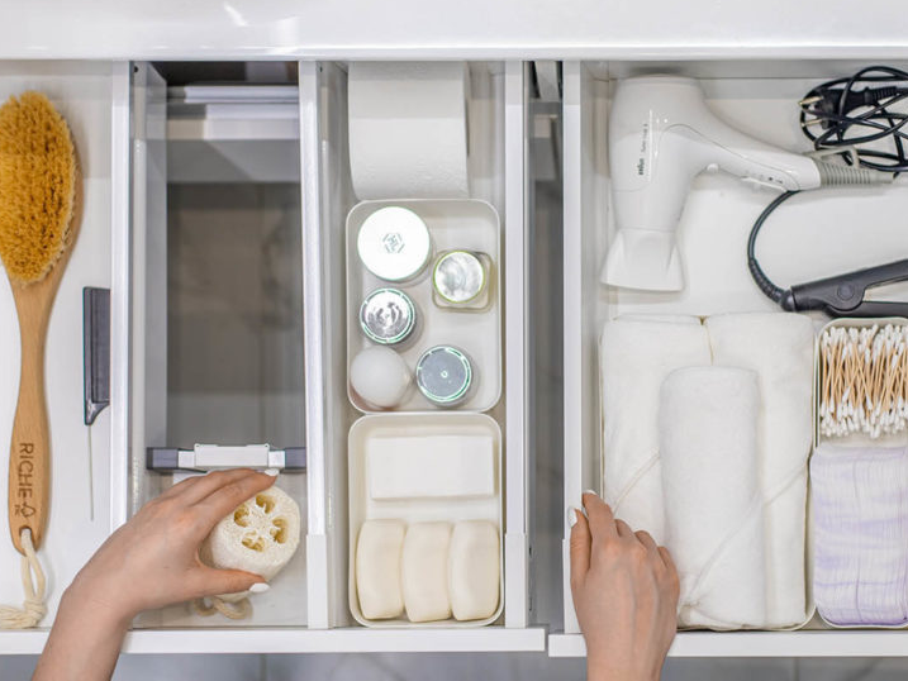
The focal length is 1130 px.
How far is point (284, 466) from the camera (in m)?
0.85
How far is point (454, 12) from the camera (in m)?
0.72
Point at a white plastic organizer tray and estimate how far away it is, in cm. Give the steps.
Pixel: (878, 442)
Opposite edges: (873, 320), (880, 627)
Size in pixels = sqrt((880 - 873)**2 + (627 - 320)**2) = 307 px
Actual size ~ 23.2 cm
Distance = focal length * actual size / size in pixels = 1130 * 23.2 / 307 = 85.4 cm
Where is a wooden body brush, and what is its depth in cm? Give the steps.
Pixel: (36, 279)
Opposite edges: (27, 93), (27, 625)
Size in pixels = 625 - 93 = 532 px
Actual size ~ 40.6 cm
Distance = focal length * actual size / size in pixels = 1130 * 40.6 / 532 = 86.2 cm
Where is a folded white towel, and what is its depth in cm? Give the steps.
Pixel: (776, 438)
Opposite edges: (766, 314), (795, 623)
Size in pixels = sqrt((795 - 766)**2 + (623 - 314)**2) = 310 px
Actual size ~ 23.0 cm
Distance = focal length * actual size / size in pixels = 1130 * 23.0 / 310 = 83.8 cm
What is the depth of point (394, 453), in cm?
85.1
